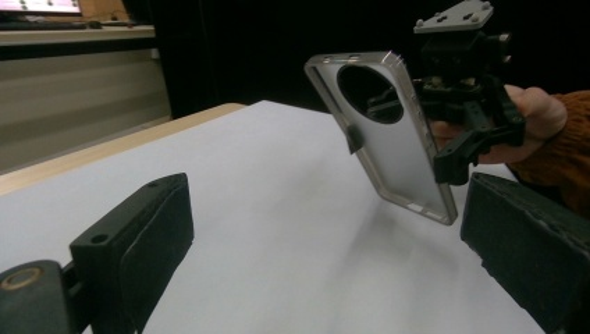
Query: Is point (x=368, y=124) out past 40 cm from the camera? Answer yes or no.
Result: No
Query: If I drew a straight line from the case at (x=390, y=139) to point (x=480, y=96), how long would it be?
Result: 9.2 cm
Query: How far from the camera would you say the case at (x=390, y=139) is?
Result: 22.2 cm
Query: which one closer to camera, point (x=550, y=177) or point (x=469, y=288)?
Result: Point (x=469, y=288)
